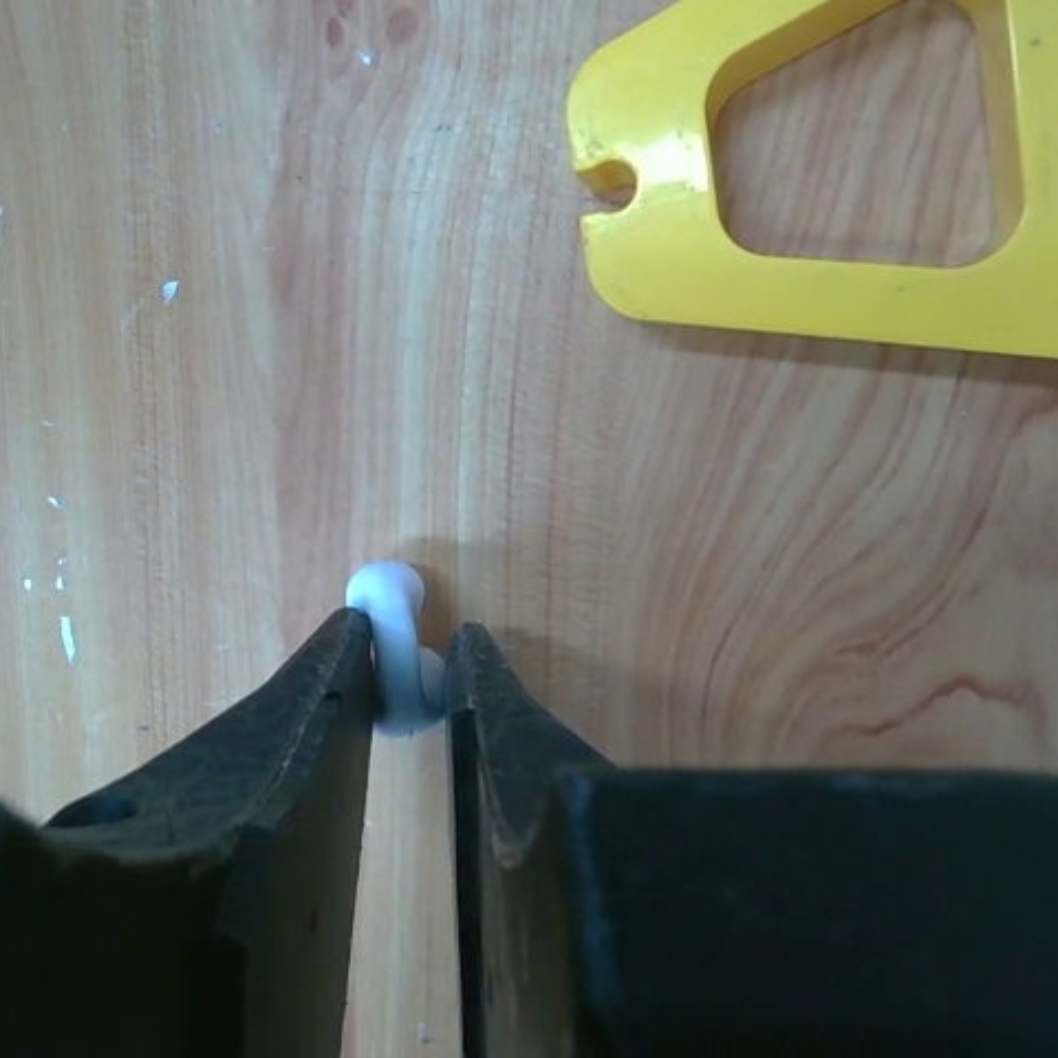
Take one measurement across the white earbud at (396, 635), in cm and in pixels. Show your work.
Actual span ≈ 2.7 cm
Edge pixels: (379, 560), (418, 732)
Apparent span = √((418 − 379)² + (732 − 560)²) = 176 px
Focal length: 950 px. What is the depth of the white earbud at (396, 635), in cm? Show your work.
Depth = focal length × actual span / apparent span = 950 × 2.7 / 176 = 14.6 cm
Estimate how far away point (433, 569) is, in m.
0.157
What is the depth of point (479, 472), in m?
0.152
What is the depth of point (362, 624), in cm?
14.5
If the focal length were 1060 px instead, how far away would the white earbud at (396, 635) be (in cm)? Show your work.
Depth = focal length × actual span / apparent span = 1060 × 2.7 / 176 = 16.3 cm
